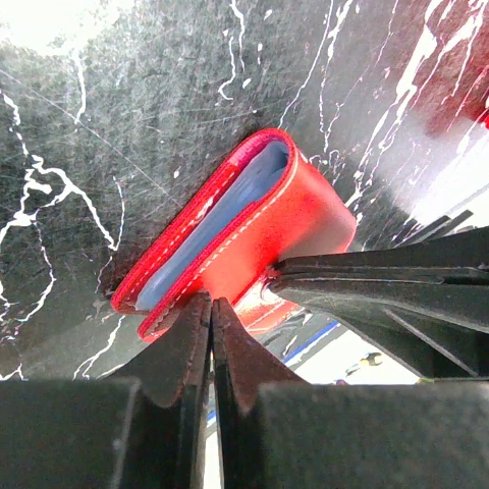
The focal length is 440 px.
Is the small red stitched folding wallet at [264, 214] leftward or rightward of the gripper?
Right.
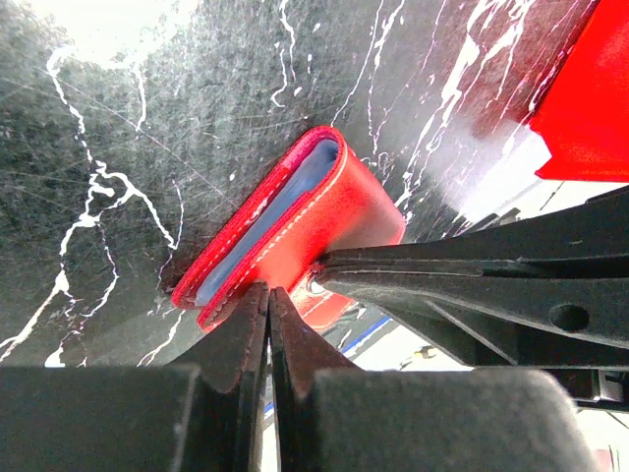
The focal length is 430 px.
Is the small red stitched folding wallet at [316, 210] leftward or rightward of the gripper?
Right.
